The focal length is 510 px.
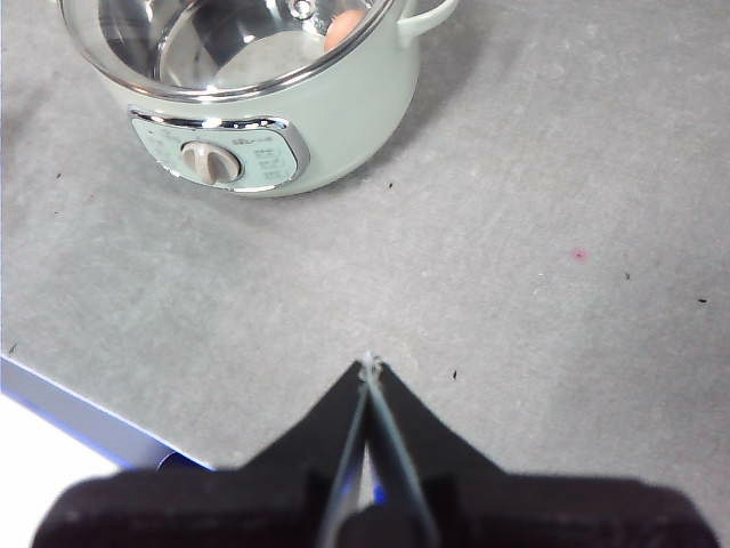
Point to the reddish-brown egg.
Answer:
(343,25)

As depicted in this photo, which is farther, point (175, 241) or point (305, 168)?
point (175, 241)

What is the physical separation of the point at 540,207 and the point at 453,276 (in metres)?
0.091

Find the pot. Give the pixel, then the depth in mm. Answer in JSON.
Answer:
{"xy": [355, 127], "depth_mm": 368}

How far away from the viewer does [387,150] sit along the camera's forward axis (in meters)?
0.444

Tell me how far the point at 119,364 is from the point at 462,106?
353 millimetres

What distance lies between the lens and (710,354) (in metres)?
0.358

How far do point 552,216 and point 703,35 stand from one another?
0.227 metres

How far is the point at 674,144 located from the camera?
1.370ft

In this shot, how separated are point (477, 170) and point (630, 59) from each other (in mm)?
172

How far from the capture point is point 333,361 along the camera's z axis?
38.3 cm

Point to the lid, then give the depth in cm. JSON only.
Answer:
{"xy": [207, 47], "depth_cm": 45.3}

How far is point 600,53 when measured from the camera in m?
0.457

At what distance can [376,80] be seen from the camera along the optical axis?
0.353 meters

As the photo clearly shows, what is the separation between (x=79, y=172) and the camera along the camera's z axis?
0.463 metres

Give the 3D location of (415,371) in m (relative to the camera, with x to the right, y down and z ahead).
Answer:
(0.030, 0.072, 0.375)

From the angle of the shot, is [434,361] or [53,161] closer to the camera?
[434,361]

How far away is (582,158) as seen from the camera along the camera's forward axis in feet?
1.384

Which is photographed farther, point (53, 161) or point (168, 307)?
point (53, 161)

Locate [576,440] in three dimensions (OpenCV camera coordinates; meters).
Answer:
(0.136, 0.113, 0.348)
